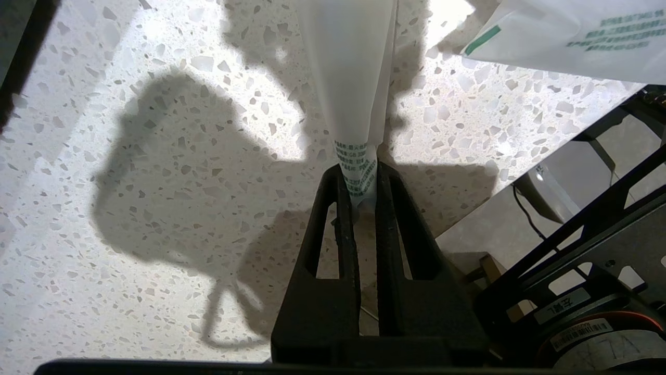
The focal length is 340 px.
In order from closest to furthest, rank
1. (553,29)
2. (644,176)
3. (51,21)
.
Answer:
1. (553,29)
2. (51,21)
3. (644,176)

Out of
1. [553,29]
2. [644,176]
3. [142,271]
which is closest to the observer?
[553,29]

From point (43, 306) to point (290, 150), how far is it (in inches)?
6.27

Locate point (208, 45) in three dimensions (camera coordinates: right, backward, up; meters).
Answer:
(-0.041, -0.111, 0.048)

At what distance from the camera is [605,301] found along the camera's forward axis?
23.0 centimetres

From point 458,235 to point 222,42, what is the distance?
1204 mm

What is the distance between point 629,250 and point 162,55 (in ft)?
0.98

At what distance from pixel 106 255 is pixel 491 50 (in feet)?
0.57

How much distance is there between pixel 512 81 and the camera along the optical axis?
0.11m

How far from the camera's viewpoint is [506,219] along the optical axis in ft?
3.86

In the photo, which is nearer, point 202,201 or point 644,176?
point 202,201

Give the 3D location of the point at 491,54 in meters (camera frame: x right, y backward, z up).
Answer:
(0.041, -0.088, 0.036)

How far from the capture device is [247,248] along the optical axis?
151 millimetres

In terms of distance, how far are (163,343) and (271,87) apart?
15.5 centimetres

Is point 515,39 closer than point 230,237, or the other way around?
point 515,39

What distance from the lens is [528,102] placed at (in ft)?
0.38

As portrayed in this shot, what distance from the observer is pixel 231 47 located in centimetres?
11.1

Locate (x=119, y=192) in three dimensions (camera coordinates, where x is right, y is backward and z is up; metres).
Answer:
(-0.088, -0.139, 0.000)

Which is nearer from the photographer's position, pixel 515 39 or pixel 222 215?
pixel 515 39

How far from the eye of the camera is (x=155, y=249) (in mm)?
153

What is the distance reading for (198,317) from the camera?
0.17 meters

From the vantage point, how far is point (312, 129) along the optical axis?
4.87 inches

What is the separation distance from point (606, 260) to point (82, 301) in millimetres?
325
